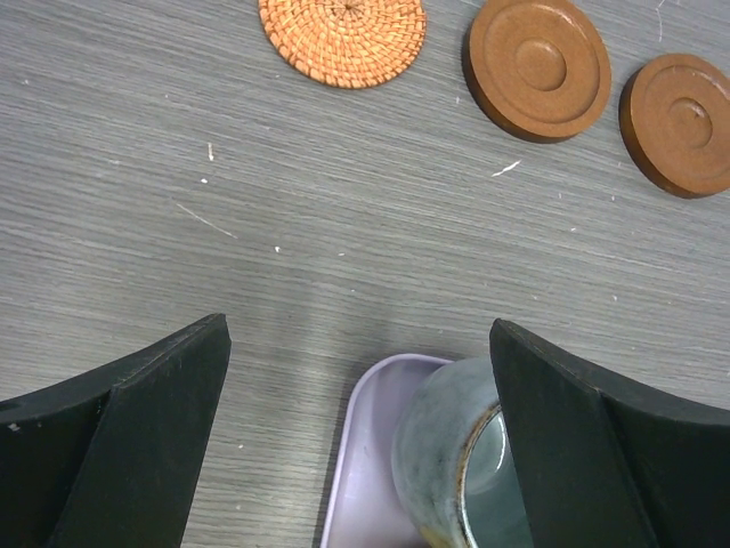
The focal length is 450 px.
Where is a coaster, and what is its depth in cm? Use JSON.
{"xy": [346, 42], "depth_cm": 27.7}
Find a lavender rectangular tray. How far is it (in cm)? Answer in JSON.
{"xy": [366, 516], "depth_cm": 23.9}
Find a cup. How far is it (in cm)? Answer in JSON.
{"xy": [454, 476], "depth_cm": 16.9}
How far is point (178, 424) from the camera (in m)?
0.11
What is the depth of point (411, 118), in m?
0.28
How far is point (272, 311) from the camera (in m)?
0.25
